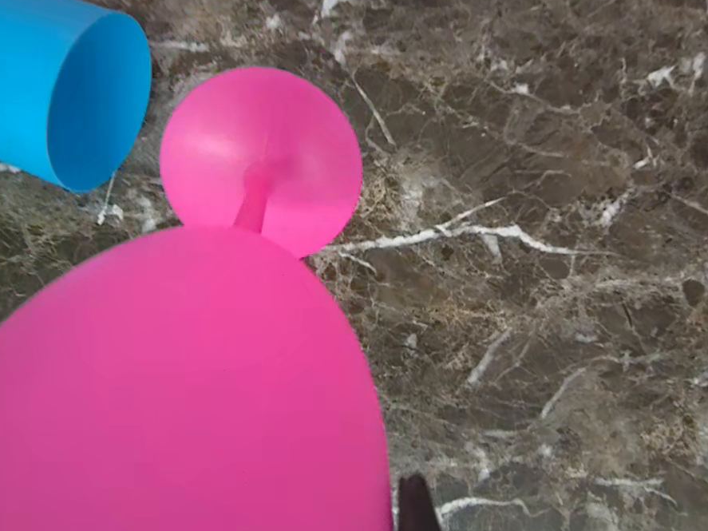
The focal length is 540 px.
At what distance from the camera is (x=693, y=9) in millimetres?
328

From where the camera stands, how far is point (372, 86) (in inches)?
12.62

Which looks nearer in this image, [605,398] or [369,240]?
[369,240]

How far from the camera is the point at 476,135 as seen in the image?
12.92 inches

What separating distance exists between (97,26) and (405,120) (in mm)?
171

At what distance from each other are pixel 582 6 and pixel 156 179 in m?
0.284

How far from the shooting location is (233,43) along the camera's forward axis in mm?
312

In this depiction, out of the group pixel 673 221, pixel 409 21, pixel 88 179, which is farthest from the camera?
pixel 673 221

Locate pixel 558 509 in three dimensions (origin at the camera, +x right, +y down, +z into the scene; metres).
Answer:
(0.134, 0.146, 0.359)

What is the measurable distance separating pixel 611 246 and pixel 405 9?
0.639 feet

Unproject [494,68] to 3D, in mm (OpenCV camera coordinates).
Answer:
(90, -117, 324)

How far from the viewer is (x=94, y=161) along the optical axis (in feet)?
0.936

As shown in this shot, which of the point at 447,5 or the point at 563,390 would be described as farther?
the point at 563,390

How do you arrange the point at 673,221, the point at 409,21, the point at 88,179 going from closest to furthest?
the point at 88,179
the point at 409,21
the point at 673,221

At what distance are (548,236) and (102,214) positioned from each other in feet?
0.892

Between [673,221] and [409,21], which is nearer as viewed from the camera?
[409,21]

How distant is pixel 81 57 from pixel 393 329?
0.217 meters

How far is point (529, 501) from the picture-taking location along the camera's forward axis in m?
0.357

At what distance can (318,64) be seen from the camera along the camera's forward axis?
1.040 feet

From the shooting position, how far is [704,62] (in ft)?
1.092

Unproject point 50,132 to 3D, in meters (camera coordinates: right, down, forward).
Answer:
(-0.141, -0.059, 0.255)

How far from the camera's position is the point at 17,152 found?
0.248 m

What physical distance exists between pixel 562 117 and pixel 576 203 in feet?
0.173
